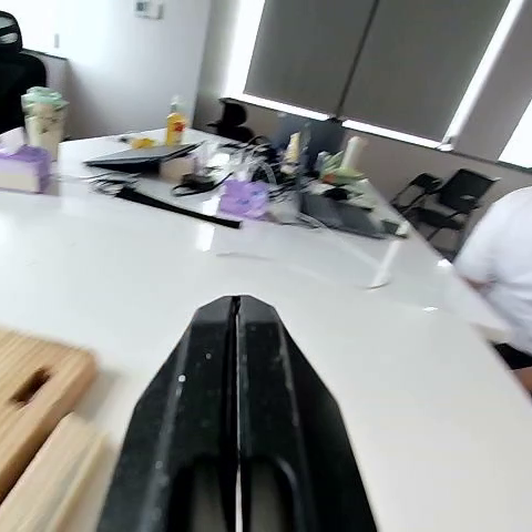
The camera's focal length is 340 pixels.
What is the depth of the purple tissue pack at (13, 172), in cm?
58.6
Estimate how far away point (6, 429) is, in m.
0.209
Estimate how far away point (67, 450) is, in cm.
21.1
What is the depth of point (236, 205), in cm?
73.6
